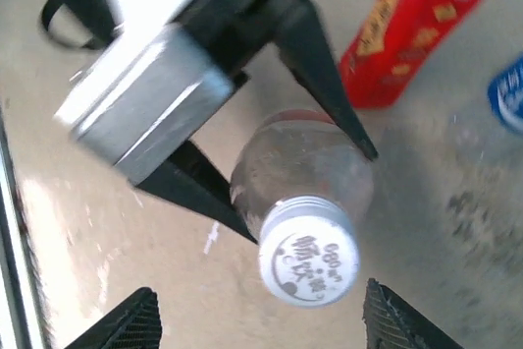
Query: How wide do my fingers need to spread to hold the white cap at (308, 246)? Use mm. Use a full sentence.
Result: Measured across, the white cap at (308, 246) comes to 29 millimeters.
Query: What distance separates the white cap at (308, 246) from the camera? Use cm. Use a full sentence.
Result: From the lens, the white cap at (308, 246) is about 10.9 centimeters away.
